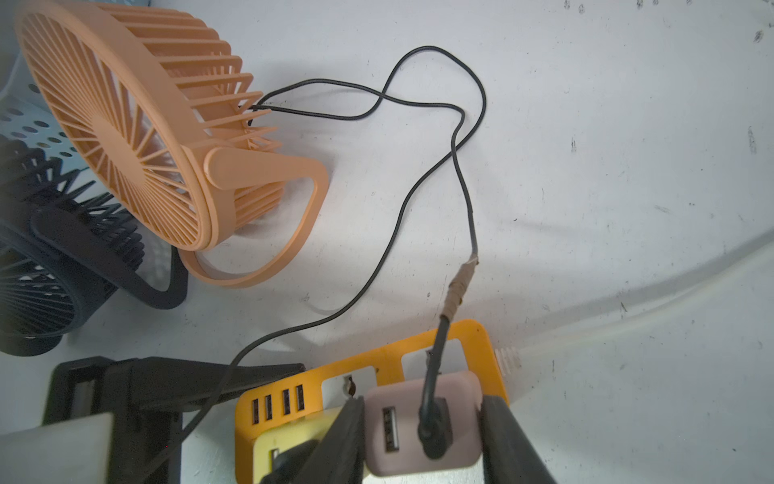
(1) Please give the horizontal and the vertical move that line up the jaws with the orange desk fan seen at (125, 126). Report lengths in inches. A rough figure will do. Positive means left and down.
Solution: +6, -3
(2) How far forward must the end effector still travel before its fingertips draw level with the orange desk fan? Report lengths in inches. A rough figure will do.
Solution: 4
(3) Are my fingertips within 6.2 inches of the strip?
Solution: Yes.
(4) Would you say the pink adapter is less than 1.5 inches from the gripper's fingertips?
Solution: Yes.
